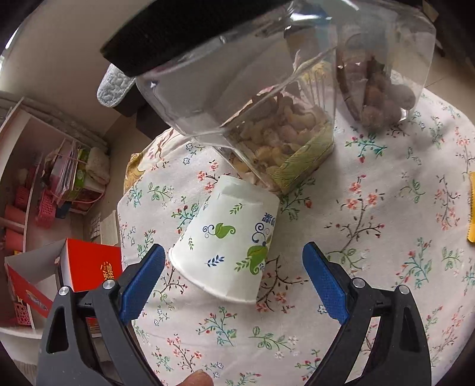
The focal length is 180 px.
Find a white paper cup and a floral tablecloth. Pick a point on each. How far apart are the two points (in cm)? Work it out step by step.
White paper cup: pixel (229, 240), depth ≈ 11.6 cm
Floral tablecloth: pixel (371, 237), depth ≈ 11.9 cm
Gap across the image ≈ 11.9 cm
Depth gap = 11.9 - 11.6 = 0.3 cm
Distance = sqrt(gap across the image^2 + depth gap^2) = sqrt(11.9^2 + 0.3^2) = 11.9 cm
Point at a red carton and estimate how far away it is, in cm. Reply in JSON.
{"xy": [89, 264], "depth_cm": 39.7}
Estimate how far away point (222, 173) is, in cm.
19.1
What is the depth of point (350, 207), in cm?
13.3
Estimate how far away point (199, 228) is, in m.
0.127
